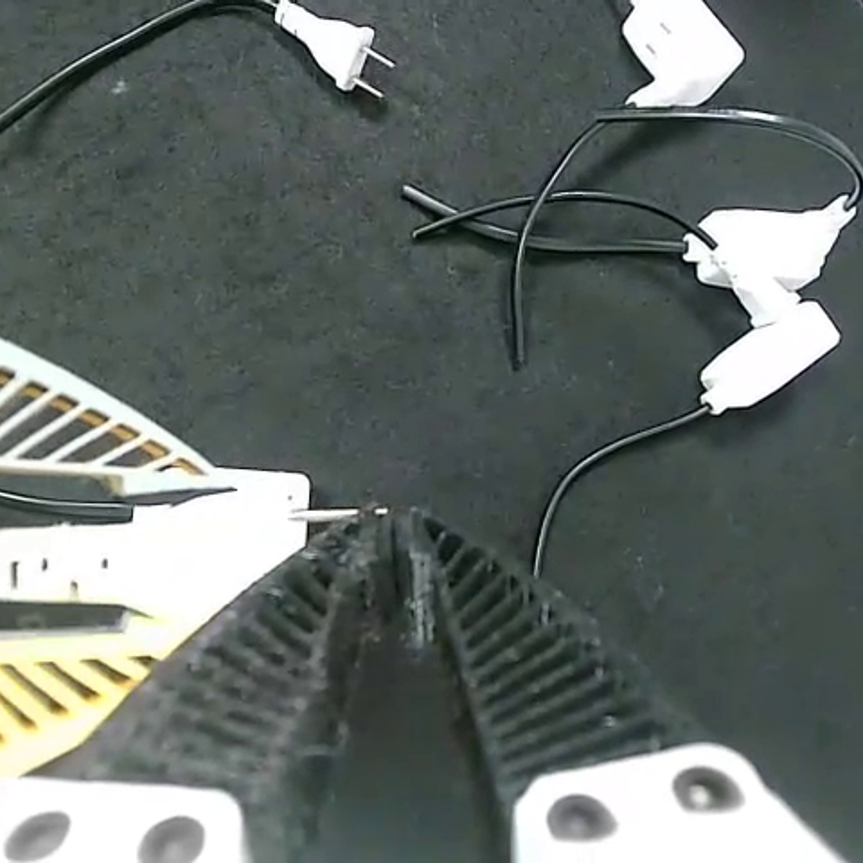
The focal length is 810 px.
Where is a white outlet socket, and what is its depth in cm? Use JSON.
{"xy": [684, 44], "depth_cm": 35.6}
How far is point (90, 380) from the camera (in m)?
0.288
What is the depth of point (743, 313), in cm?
36.0
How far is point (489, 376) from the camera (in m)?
0.325
